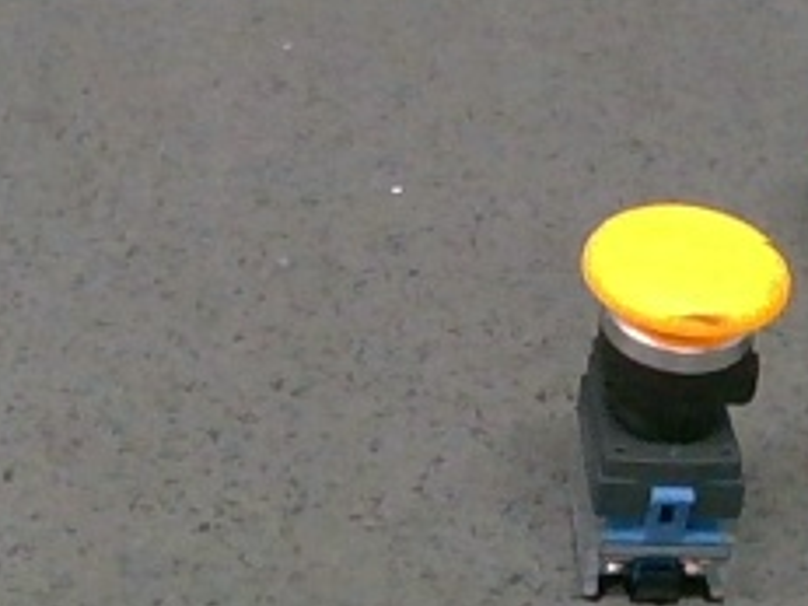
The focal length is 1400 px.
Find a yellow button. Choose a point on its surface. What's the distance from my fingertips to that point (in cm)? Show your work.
Where the fingertips would meet: at (470, 438), depth ≈ 10.2 cm
Yellow button: at (687, 278), depth ≈ 25.6 cm
Forward = object depth − fingertip depth = 25.6 − 10.2 = 15.4 cm
Right of the fingertips ≈ 5.3 cm
Down from the fingertips ≈ 0.3 cm
Total distance = √(forward² + right² + down²) = √(15.4² + 5.3² + 0.3²) = 16.3 cm
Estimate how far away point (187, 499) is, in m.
0.310
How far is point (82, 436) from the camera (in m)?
0.327
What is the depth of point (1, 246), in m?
0.396
